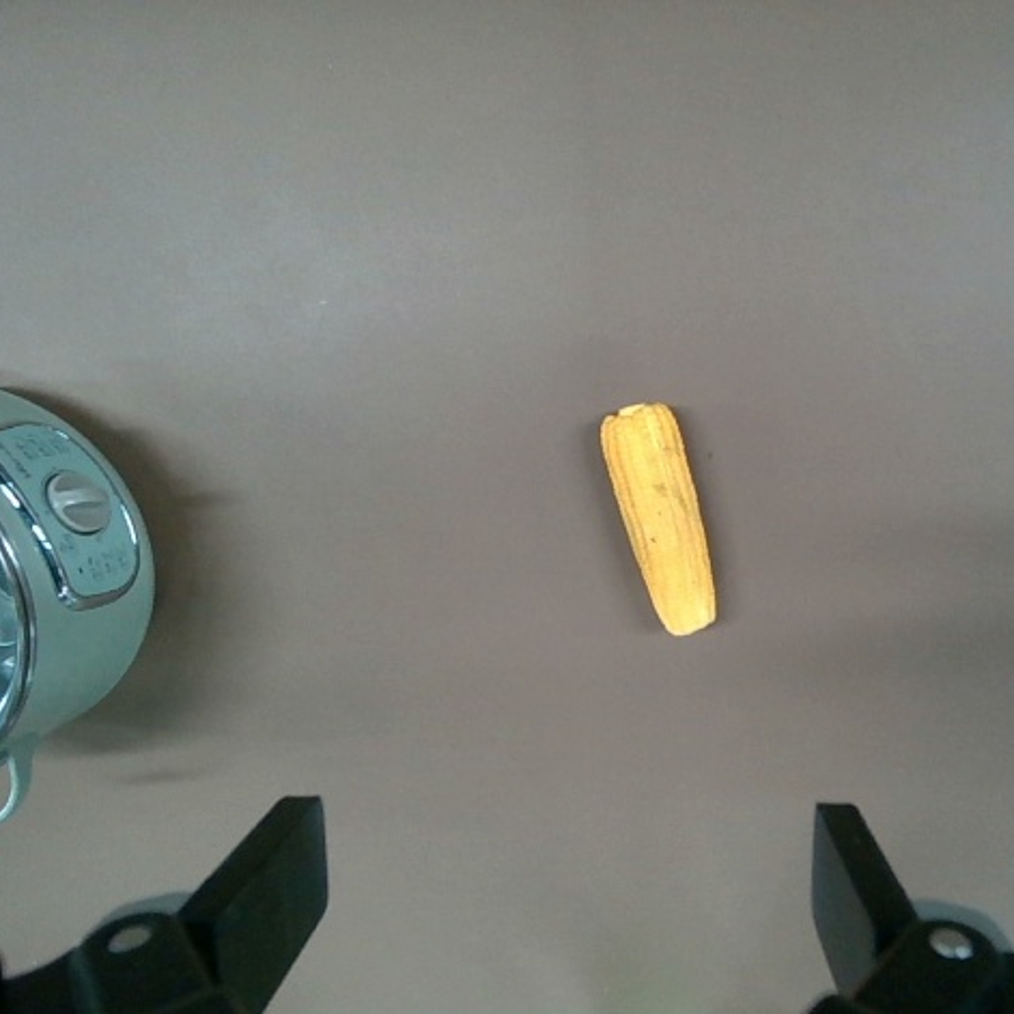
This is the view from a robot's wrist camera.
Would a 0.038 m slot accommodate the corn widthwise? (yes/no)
No
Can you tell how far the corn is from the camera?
The distance between the lens and the corn is 0.535 m.
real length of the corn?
In real life, the corn is about 0.157 m long.
